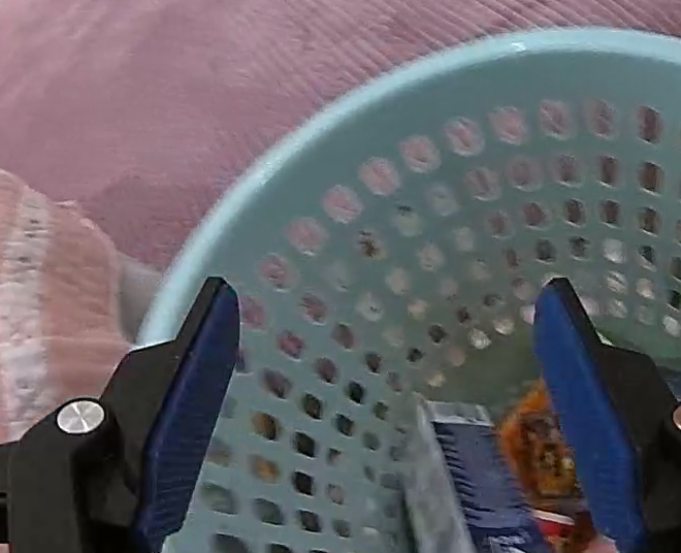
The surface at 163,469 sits 0.086 m from the camera.
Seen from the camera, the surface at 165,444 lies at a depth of 0.089 m.
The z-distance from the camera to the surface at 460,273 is 0.331 m.
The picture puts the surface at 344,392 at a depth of 0.316 m.
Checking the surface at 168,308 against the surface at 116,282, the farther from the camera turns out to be the surface at 116,282.
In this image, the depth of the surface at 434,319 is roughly 0.347 m.
